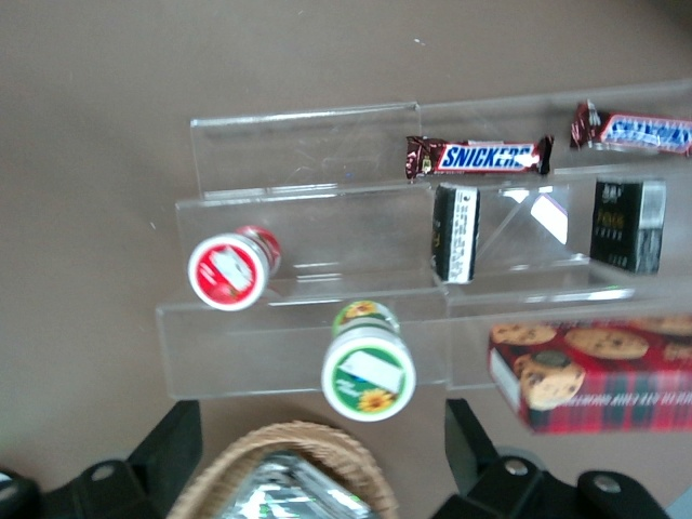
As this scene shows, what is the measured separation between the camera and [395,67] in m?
0.431

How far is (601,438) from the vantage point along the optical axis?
0.506 meters

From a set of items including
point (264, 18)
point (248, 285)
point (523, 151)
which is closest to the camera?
point (248, 285)

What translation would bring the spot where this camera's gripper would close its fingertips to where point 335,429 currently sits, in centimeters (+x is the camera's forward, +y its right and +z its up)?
(34.6, -0.9, -15.1)

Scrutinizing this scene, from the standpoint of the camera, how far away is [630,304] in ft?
1.071

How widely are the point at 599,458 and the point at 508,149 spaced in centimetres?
40.3

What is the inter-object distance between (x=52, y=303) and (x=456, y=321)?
45.9cm

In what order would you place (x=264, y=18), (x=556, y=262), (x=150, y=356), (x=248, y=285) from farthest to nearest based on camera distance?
1. (x=150, y=356)
2. (x=556, y=262)
3. (x=264, y=18)
4. (x=248, y=285)

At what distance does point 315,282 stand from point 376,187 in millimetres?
124

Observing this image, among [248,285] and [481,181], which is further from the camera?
[481,181]

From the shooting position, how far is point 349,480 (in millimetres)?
483

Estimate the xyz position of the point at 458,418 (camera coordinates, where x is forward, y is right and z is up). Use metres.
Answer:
(0.120, 0.031, -0.046)

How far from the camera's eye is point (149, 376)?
0.498 metres

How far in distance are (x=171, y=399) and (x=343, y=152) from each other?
1.175 ft

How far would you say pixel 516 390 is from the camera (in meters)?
0.263

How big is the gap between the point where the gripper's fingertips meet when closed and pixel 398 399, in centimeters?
10.6

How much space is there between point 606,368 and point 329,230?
11.56 inches

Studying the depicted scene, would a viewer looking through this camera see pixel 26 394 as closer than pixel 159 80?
No

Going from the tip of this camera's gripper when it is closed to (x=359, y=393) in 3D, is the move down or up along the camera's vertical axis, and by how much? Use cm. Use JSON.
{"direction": "down", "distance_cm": 2.6}

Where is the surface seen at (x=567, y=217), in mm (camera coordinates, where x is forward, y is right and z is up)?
(450, 235, 46)

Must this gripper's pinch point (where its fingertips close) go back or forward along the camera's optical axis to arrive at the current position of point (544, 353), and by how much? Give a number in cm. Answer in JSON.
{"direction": "forward", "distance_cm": 11.8}

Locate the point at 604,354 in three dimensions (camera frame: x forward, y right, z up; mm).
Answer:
(265, 163, -60)

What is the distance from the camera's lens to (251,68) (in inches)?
17.04

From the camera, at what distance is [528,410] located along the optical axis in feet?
0.817

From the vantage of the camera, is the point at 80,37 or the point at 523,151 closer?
the point at 523,151

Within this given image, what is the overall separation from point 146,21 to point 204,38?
0.204 feet

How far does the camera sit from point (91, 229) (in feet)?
1.529
